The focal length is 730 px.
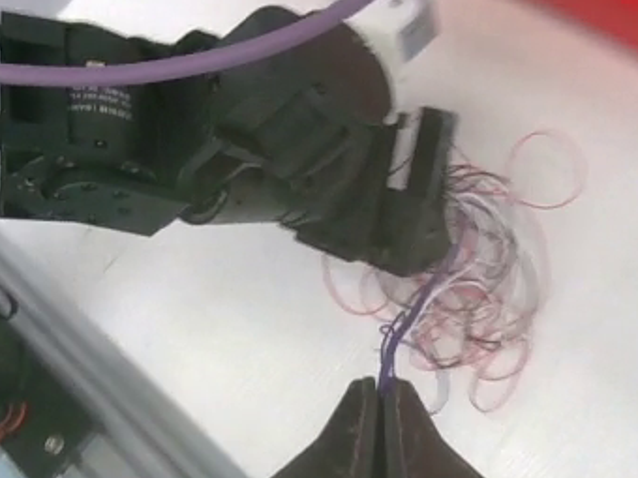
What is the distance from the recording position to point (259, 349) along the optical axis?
0.557 m

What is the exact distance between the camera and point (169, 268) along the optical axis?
0.608 m

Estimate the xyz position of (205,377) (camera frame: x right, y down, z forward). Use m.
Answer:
(-0.087, 0.107, 0.562)

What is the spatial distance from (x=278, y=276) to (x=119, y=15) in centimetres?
32.9

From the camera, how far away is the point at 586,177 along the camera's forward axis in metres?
0.531

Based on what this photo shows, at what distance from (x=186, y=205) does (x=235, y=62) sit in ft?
0.230

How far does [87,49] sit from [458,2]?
38.7 centimetres

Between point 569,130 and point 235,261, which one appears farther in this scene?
point 235,261

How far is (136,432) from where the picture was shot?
1.851ft

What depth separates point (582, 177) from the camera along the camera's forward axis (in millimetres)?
531

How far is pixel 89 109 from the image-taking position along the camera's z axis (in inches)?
12.02

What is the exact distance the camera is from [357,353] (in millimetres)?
532

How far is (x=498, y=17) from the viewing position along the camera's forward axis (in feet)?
1.985

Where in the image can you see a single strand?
(396,332)

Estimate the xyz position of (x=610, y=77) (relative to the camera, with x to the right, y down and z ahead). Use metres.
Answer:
(0.223, -0.123, 0.554)

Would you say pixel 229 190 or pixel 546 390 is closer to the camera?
pixel 229 190

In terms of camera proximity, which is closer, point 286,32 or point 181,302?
point 286,32

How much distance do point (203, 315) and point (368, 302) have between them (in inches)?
5.25
